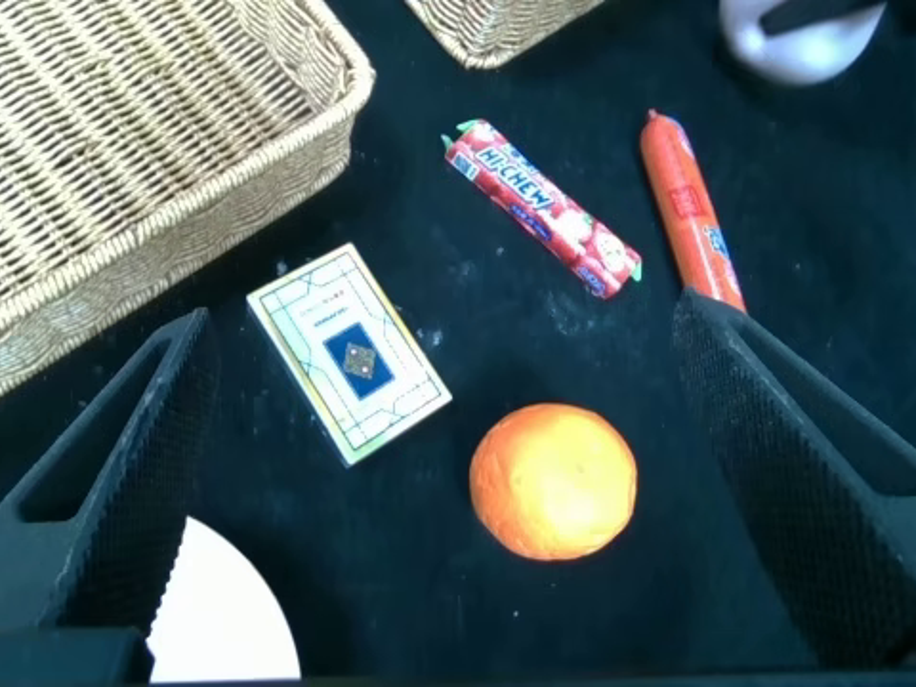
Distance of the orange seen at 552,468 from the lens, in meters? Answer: 0.252
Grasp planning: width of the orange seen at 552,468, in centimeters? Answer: 7.1
